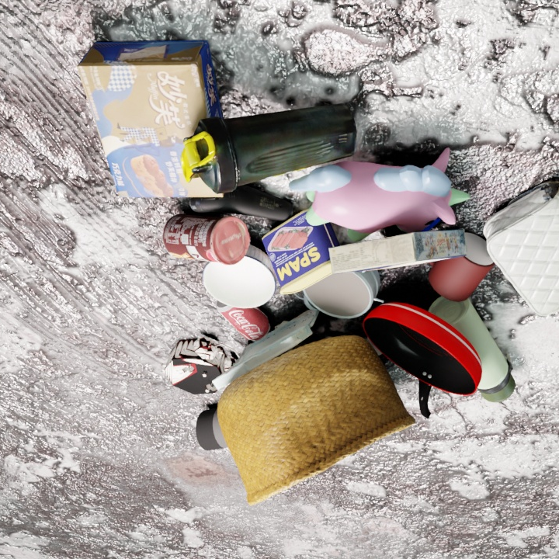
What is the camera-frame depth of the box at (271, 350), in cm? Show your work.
Edge pixels: (212, 380), (316, 317)
True size parallel to the image plane: about 20.9 cm
Size in pixels = sqrt((316 - 212)^2 + (380 - 317)^2) = 122 px
Focal length: about 710 px
Distance from the camera = focal length * true size / size in pixels = 710 * 20.9 / 122 = 121.6 cm
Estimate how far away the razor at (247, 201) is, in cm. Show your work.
Edge pixels: (187, 199), (295, 210)
True size parallel to the image plane: about 16.2 cm
Size in pixels = sqrt((295 - 187)^2 + (210 - 199)^2) = 109 px
Distance from the camera = focal length * true size / size in pixels = 710 * 16.2 / 109 = 105.5 cm
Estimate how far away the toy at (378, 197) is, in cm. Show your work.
Edge pixels: (305, 215), (467, 194)
True size parallel to the image plane: about 22.3 cm
Size in pixels = sqrt((467 - 305)^2 + (215 - 194)^2) = 163 px
Distance from the camera = focal length * true size / size in pixels = 710 * 22.3 / 163 = 97.1 cm
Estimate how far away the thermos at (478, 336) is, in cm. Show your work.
Edge pixels: (441, 297), (505, 399)
True size parallel to the image plane: about 20.8 cm
Size in pixels = sqrt((505 - 441)^2 + (399 - 297)^2) = 120 px
Distance from the camera = focal length * true size / size in pixels = 710 * 20.8 / 120 = 123.1 cm
